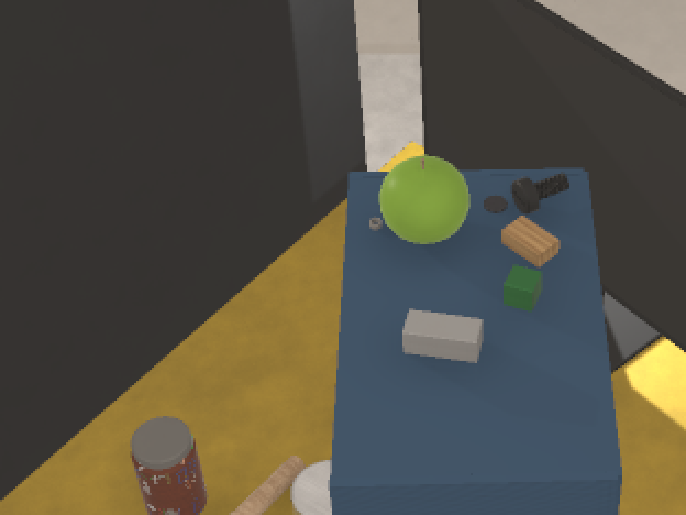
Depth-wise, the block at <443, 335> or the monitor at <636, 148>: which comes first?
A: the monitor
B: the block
B
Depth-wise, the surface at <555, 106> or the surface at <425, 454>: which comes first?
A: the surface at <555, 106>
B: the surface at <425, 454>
B
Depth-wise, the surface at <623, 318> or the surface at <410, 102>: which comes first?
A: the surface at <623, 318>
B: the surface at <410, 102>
A
